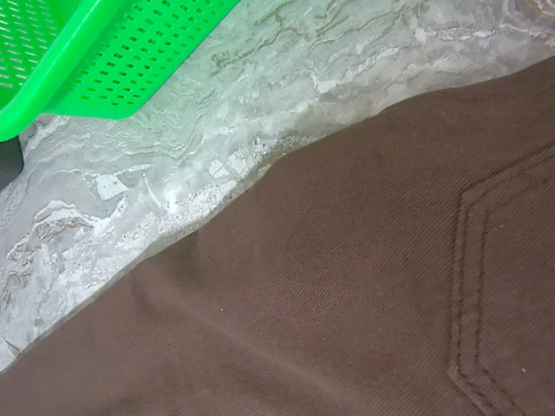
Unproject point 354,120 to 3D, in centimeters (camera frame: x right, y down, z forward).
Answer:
(4.6, -4.8, 22.7)

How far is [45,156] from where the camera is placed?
371 mm

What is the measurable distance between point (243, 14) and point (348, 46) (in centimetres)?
8.4

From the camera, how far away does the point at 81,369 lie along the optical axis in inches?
11.48

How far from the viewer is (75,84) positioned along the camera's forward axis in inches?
9.58

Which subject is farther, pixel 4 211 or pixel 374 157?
pixel 4 211

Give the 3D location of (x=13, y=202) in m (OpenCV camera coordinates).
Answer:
(-0.252, -0.003, 0.390)

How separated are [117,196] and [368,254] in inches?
8.99

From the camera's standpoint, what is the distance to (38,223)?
1.211 ft

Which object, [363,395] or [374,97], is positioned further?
[374,97]

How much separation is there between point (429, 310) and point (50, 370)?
0.302 m

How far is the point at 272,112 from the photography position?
256 millimetres

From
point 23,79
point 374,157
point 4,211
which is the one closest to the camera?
point 374,157

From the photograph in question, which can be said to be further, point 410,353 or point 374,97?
point 374,97

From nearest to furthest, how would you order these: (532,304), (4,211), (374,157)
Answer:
(532,304)
(374,157)
(4,211)

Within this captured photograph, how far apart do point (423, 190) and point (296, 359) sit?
96mm

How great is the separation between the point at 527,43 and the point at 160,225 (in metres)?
0.255

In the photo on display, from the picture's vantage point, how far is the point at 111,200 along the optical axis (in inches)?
12.77

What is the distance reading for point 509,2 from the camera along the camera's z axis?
193mm

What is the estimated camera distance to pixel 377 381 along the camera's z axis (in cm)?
16.0

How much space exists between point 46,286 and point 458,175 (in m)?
0.356

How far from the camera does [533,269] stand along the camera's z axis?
130mm

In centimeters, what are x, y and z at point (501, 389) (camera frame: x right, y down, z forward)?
(8.1, 6.1, 12.9)
